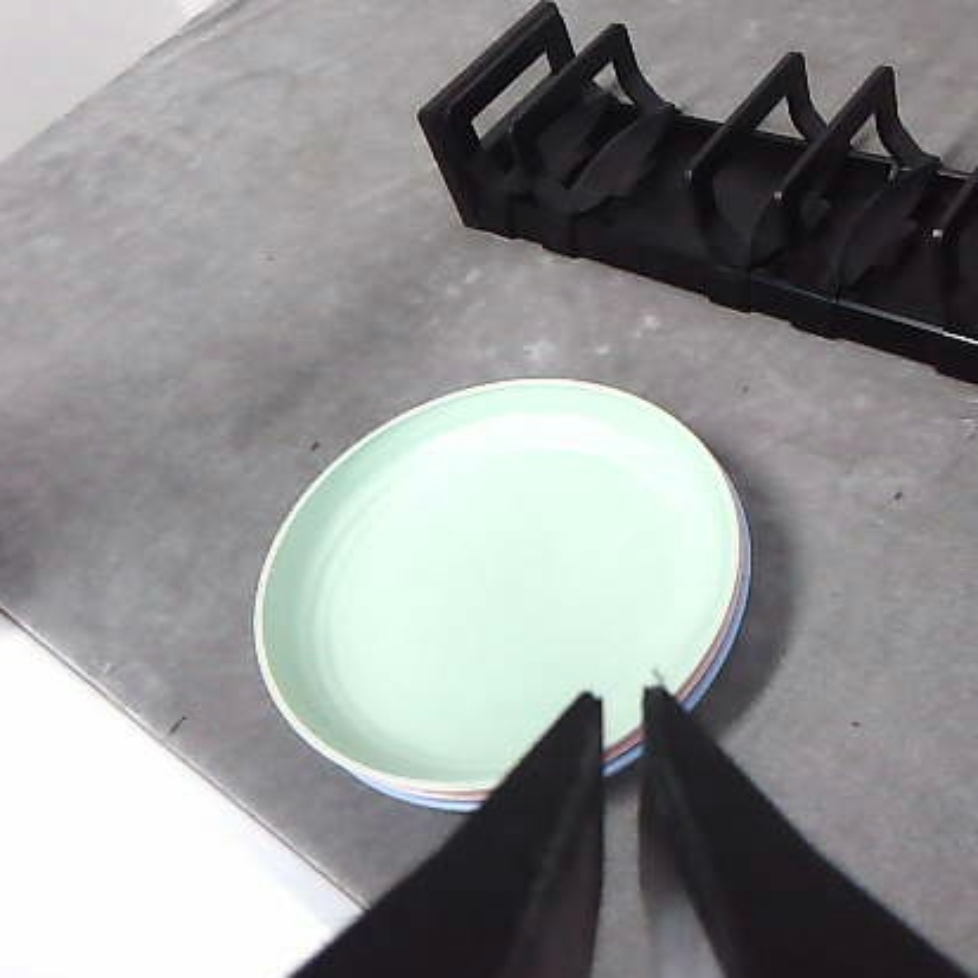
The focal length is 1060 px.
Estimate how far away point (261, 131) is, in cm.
78.3
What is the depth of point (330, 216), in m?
0.692
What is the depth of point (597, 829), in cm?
10.9
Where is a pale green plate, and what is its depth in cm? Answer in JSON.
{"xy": [529, 543], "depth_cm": 47.5}
